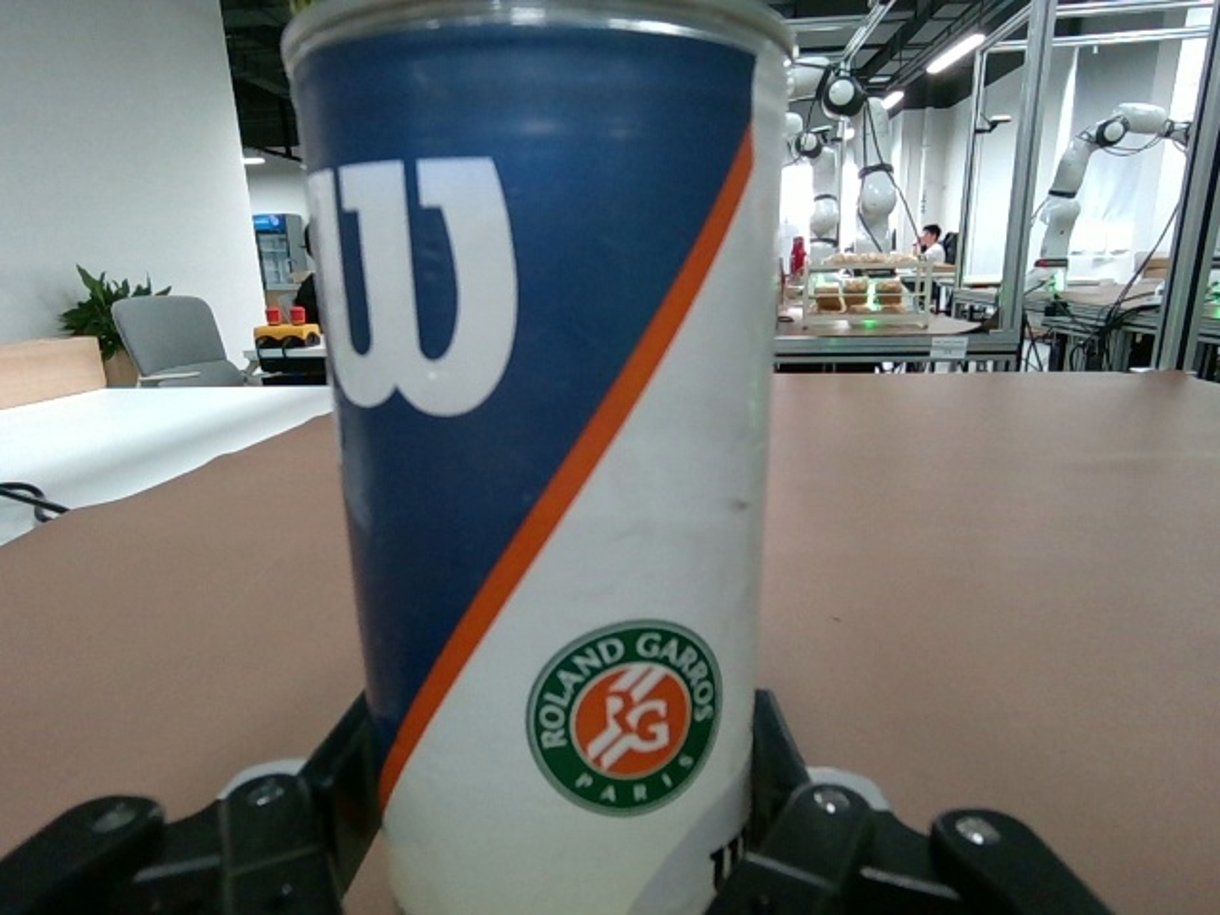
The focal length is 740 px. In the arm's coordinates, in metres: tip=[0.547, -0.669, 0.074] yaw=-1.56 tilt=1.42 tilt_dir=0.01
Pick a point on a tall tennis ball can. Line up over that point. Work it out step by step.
Tall tennis ball can: at (544, 176)
Going straight down, the gripper lands: below the picture
Offset right in the picture ≈ 0.005 m
Offset up in the picture ≈ -0.054 m, ignoring height (the point only appears above the landing spot because of the viewpoint)
Picture right, in the arm's axes = (cos(yaw), sin(yaw)) = (cos(-1.56), sin(-1.56)) = (0.011, -1.000)
Picture up, in the arm's axes = (-sin(yaw), cos(yaw)) = (1.000, 0.011)
Move = offset right × picture right + offset up × picture up = 0.005 × (0.011, -1.000) + (-0.054) × (1.000, 0.011) = (-0.054, -0.006) m
Goal = tip + move = (0.547, -0.669) + (-0.054, -0.006) = (0.493, -0.675) m
Distance to move = √((-0.054)² + (-0.006)²) = 0.054 m
Already lined up (within 0.02 m)? 0.054 ≥ 0.02, so no
